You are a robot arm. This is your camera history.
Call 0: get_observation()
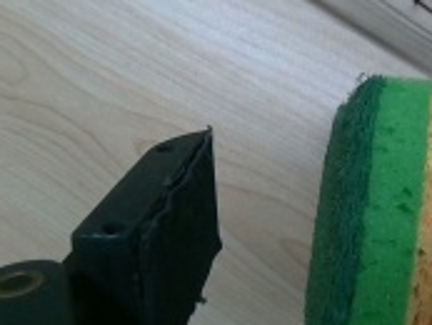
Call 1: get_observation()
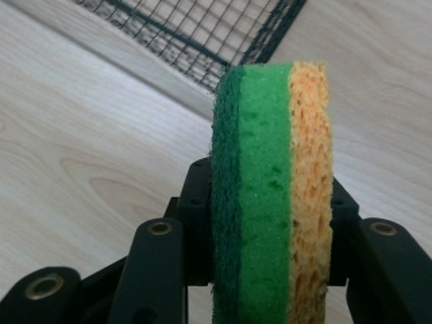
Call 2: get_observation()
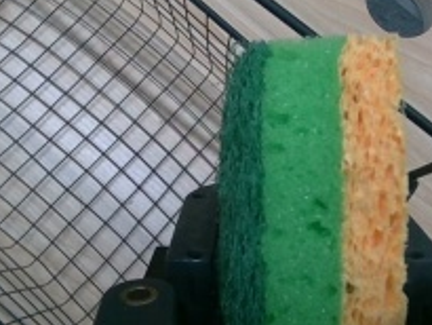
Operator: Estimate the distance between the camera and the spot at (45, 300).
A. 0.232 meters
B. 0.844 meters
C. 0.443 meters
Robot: A.
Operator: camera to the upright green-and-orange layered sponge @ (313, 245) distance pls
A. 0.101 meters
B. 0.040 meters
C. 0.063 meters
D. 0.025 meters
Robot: C.
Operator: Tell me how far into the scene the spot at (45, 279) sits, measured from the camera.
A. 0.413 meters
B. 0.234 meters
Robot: B.
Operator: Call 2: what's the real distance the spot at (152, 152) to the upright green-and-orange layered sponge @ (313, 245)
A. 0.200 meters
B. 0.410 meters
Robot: A.
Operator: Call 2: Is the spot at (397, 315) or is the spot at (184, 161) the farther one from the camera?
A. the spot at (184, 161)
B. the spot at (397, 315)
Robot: A.
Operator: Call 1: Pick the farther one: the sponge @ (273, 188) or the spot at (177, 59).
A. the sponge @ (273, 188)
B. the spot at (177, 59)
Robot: B.
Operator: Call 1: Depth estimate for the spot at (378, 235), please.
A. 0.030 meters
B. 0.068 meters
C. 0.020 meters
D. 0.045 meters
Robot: B.
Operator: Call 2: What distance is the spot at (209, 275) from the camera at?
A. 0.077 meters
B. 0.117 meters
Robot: A.
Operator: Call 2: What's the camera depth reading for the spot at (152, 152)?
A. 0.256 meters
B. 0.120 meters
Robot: A.
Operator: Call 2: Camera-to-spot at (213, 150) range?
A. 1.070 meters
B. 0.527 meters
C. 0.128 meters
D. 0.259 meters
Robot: D.
